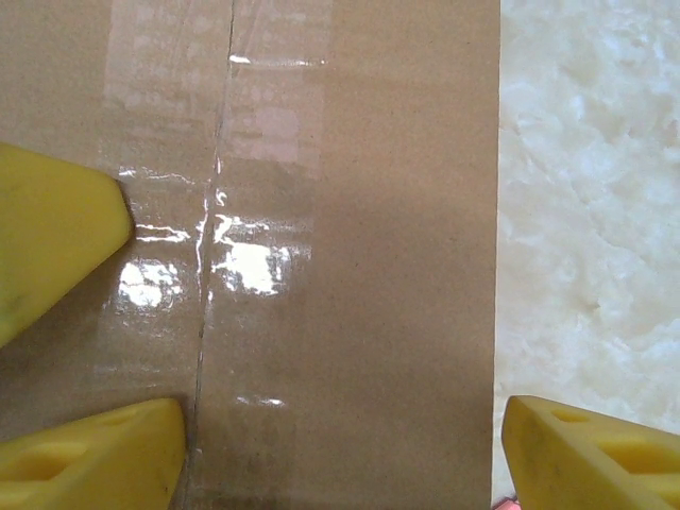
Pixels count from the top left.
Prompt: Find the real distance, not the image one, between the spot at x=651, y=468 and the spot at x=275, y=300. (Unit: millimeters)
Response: 74 mm

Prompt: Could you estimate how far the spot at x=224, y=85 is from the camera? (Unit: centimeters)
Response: 9.3 cm

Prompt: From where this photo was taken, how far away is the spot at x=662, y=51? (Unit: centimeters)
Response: 30.6 cm

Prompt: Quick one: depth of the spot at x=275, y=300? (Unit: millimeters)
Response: 89 mm

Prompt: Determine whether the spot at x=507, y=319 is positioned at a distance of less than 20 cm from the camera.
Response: no

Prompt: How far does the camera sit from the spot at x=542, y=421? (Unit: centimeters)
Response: 7.8 cm

